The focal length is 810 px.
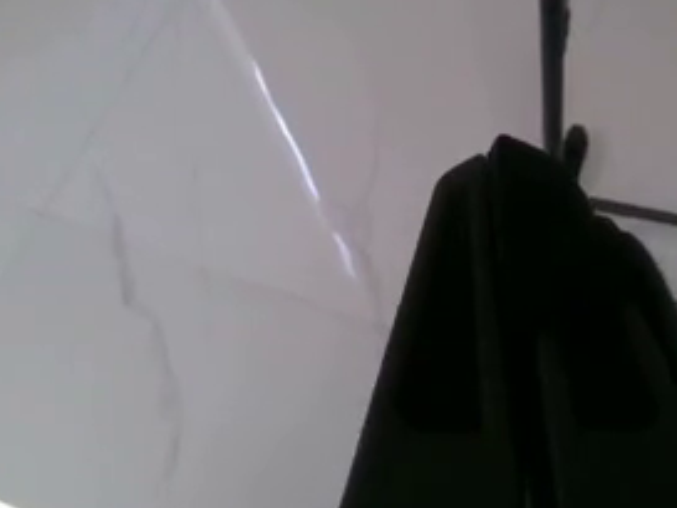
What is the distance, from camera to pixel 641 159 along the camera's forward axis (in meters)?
1.266

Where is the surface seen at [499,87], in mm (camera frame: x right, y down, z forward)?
(283, -289, 1377)

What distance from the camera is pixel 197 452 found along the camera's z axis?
1.209 metres

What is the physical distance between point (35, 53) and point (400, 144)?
0.750 m

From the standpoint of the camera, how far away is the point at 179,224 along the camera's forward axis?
4.526 ft

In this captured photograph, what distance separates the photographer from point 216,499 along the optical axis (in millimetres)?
1172

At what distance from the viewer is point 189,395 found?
4.102 feet

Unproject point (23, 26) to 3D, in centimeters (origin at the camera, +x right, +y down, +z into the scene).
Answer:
(-61.4, -45.2, 163.8)

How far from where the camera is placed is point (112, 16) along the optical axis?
5.264ft

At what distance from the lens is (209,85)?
1.490 metres

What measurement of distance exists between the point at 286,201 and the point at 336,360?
0.951ft

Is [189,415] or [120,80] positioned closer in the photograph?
[189,415]

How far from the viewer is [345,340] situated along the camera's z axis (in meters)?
1.242

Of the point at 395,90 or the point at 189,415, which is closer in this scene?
the point at 189,415

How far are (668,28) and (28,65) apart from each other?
1.193 m

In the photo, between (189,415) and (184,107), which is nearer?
(189,415)

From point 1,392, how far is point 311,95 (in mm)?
689

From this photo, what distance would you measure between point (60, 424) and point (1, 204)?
42.9 cm

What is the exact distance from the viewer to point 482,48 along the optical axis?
1419 mm

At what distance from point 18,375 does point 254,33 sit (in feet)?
2.355

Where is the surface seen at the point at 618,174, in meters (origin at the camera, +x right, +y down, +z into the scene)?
(0.454, -0.127, 1.261)
